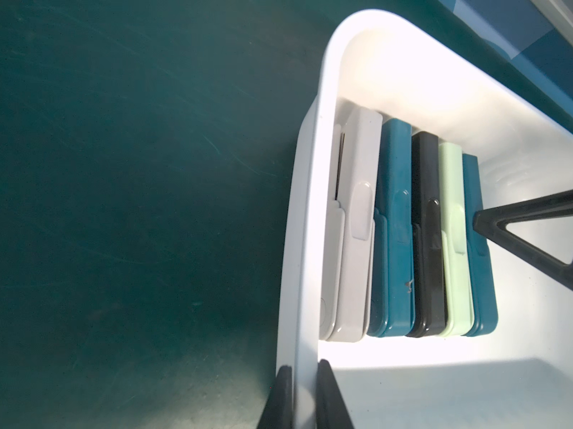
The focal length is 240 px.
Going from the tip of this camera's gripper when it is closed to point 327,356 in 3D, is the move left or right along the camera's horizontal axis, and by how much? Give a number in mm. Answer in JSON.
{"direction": "right", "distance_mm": 21}

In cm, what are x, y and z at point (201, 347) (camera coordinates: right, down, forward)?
(-4.7, 7.1, 13.9)

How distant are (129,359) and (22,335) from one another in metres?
0.045

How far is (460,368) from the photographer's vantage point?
0.196 metres

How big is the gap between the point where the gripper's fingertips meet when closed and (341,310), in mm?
37

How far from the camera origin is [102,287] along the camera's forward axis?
12.9 centimetres

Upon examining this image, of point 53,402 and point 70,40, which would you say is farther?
point 70,40

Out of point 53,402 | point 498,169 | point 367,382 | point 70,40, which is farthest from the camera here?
point 498,169

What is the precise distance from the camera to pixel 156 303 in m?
0.135

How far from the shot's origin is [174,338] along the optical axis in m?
0.135

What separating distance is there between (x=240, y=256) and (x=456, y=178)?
158 millimetres

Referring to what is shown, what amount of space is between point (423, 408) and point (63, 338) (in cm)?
23.0

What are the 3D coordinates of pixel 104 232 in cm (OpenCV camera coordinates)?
(-9.4, 0.9, 13.2)

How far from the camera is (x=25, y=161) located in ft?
0.415

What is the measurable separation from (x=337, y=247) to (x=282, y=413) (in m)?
0.077

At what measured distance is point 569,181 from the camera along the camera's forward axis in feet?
0.729

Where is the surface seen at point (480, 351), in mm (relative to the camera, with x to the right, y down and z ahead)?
(179, 119, 206)

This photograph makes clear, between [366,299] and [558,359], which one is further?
[558,359]

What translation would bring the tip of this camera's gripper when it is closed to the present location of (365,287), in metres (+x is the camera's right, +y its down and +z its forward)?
(0.037, -0.015, 0.035)

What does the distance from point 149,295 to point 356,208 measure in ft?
0.397

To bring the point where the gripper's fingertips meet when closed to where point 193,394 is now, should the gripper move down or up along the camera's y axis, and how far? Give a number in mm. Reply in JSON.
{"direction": "down", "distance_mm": 41}

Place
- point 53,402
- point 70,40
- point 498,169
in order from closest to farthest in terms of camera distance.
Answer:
1. point 53,402
2. point 70,40
3. point 498,169

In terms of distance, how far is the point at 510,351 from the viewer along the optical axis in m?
0.220

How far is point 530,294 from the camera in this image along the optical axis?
23.8 centimetres

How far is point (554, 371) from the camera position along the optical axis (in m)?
0.225

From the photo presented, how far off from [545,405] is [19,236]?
1.335 feet

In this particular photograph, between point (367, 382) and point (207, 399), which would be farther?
point (367, 382)
